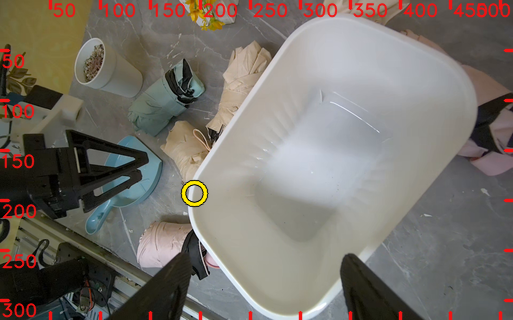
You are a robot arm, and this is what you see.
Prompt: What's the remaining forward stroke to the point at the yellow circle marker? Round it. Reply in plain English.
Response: Around 4 in to go.

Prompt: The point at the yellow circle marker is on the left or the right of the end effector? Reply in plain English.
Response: Hmm, left.

